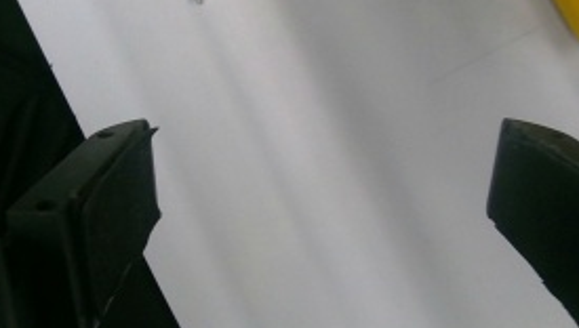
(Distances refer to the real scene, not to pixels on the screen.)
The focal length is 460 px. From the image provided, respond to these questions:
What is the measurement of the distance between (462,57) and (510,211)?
21.9 cm

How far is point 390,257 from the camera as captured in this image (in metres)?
0.298

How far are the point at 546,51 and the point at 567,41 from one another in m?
0.015

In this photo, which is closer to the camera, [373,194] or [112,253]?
[112,253]

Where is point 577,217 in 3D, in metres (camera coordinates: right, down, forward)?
(0.048, 0.009, 0.077)

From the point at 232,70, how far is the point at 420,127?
12.6 cm

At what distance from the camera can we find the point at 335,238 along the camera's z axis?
0.975 feet

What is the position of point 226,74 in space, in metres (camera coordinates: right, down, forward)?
(-0.041, -0.058, 0.292)

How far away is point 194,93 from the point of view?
0.292 metres

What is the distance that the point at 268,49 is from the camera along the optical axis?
11.45 inches

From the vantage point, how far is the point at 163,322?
339 millimetres

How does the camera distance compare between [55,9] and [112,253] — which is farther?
[55,9]

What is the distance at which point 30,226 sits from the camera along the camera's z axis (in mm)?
64

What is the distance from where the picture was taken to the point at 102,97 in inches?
11.49

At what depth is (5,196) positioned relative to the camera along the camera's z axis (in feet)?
1.128

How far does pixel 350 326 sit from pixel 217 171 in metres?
0.131

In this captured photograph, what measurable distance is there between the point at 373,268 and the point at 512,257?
0.089 meters

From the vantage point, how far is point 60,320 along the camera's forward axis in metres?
0.069

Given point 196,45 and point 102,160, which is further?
point 196,45

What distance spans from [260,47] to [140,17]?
8.0 centimetres

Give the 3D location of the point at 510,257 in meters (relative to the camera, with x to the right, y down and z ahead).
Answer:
(0.141, 0.059, 0.297)
